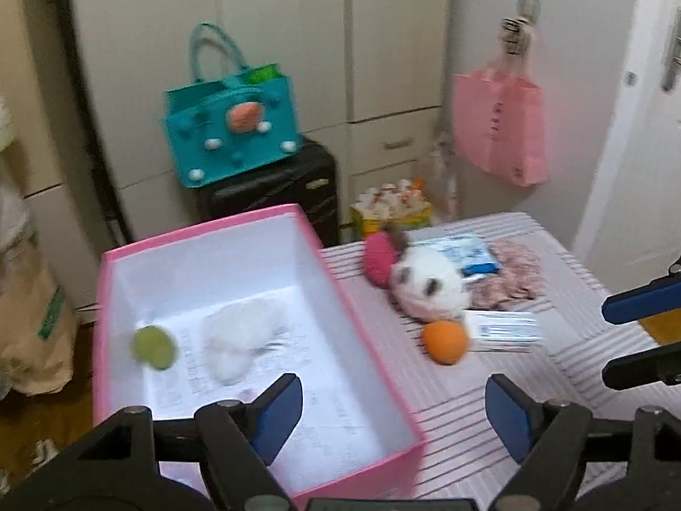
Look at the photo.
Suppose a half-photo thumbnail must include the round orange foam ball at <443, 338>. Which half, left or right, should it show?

Right.

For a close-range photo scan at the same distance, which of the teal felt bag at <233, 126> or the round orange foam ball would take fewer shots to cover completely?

The round orange foam ball.

